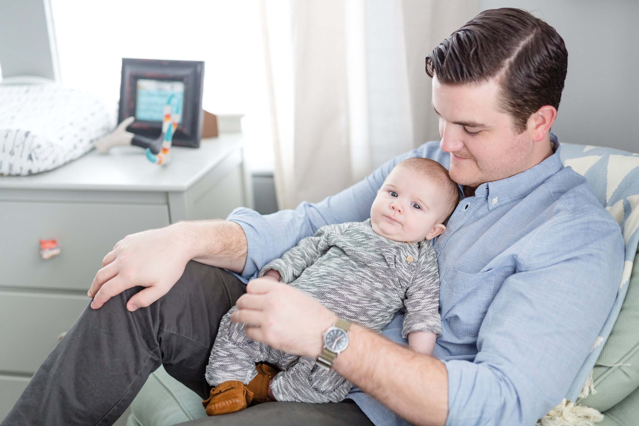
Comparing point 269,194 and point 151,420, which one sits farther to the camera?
point 269,194

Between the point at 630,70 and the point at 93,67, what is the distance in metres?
2.05

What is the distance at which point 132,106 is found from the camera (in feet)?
6.08

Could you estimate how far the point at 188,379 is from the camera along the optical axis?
43.9 inches

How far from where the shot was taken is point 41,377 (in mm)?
949

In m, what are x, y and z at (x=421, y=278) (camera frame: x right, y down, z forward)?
(0.23, 0.14, 1.10)

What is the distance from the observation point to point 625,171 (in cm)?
116

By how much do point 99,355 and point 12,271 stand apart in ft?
2.88

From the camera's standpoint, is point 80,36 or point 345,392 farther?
point 80,36

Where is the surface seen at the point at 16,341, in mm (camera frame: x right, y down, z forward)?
(-1035, 440, 1699)

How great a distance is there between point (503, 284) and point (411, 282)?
21 cm

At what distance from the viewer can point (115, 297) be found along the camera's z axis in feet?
3.27

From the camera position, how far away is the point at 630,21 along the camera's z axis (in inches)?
60.0

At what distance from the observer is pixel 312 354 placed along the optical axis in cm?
88

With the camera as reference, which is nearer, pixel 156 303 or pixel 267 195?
pixel 156 303

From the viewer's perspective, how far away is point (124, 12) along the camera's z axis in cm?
204

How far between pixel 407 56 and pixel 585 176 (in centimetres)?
73

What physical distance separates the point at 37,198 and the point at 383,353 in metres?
1.23

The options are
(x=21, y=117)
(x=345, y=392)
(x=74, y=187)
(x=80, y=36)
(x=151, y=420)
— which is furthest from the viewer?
(x=80, y=36)

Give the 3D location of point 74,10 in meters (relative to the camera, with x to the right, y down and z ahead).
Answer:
(-1.02, -0.85, 2.08)

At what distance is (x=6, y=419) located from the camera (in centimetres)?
93

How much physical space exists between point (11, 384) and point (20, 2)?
1496 millimetres

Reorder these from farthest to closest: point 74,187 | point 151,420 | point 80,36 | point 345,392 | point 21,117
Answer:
1. point 80,36
2. point 21,117
3. point 74,187
4. point 151,420
5. point 345,392
